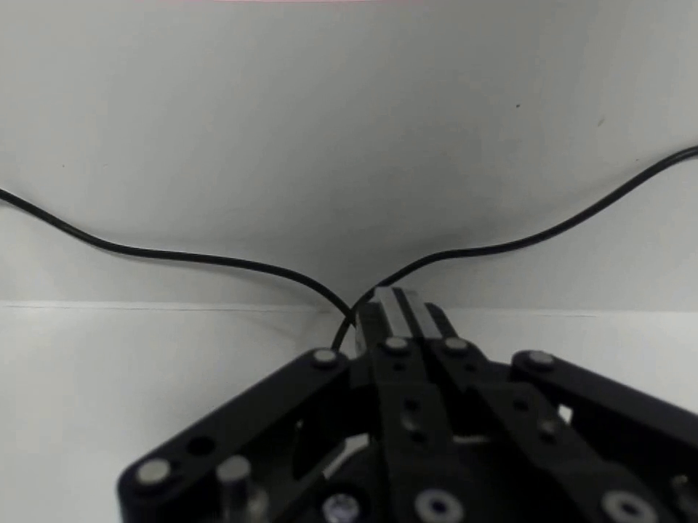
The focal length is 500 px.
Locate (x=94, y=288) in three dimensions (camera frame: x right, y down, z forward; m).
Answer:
(-0.235, 0.025, 0.441)

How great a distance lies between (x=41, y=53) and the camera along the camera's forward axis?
310 mm

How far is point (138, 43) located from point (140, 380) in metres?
0.256

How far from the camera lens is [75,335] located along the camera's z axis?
42.6 cm

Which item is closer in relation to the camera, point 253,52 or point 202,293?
point 253,52

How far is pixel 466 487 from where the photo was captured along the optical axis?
0.248 ft

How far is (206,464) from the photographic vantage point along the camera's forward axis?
0.083 m

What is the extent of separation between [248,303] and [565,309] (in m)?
0.289

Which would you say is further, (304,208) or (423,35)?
(304,208)

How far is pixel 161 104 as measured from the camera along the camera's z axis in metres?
0.336

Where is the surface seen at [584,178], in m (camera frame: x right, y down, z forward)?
(0.172, -0.061, 0.387)

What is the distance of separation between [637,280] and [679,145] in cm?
12.7

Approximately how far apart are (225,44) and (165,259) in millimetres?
193

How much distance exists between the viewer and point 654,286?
1.505 ft

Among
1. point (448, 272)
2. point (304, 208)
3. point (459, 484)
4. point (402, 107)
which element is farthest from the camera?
point (448, 272)

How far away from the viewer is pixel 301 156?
0.365 meters

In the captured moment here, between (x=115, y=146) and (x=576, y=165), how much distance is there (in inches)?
13.32

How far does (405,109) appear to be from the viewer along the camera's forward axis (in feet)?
1.136

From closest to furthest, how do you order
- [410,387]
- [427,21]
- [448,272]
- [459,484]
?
1. [459,484]
2. [410,387]
3. [427,21]
4. [448,272]

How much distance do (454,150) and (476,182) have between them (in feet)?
0.110

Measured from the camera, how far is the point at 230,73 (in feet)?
1.067

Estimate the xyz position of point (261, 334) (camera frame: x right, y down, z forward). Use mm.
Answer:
(-79, 65, 440)

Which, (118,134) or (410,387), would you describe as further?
(118,134)
